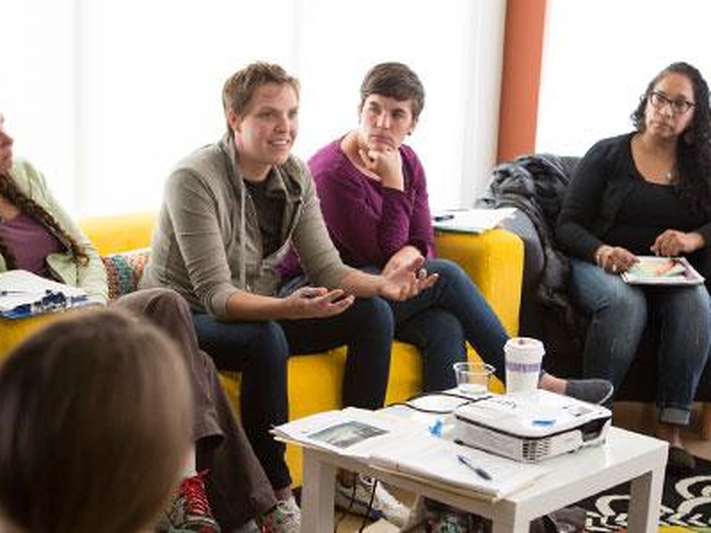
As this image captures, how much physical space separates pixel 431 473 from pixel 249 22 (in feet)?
7.56

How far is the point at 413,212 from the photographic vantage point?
3.27m

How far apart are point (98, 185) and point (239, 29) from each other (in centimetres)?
75

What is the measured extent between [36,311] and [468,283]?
4.11 feet

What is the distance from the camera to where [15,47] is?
3.11 meters

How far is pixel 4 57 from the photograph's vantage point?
3092 mm

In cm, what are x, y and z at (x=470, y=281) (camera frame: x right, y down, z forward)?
(32, 4, 311)

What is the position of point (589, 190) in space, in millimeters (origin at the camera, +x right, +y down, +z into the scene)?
(784, -254, 3698)

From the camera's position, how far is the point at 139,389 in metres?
0.88

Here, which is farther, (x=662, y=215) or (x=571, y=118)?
(x=571, y=118)

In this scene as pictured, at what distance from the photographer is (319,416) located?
86.1 inches

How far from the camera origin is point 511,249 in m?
3.46

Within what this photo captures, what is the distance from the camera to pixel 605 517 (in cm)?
285

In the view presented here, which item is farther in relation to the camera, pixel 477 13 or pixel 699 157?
pixel 477 13

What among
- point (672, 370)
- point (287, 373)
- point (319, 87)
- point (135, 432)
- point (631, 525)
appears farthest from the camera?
point (319, 87)

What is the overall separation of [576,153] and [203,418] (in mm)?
2791

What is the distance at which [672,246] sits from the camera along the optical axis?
3.56 m

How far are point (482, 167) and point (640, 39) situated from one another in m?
0.92

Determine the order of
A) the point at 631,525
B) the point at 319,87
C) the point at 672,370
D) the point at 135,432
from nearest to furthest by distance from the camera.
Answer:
the point at 135,432, the point at 631,525, the point at 672,370, the point at 319,87

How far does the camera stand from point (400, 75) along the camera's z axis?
312 cm

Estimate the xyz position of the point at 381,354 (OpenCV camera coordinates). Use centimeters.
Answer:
(7, 23, 285)

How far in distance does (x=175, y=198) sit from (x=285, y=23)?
1.44 m

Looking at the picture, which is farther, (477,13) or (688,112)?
(477,13)
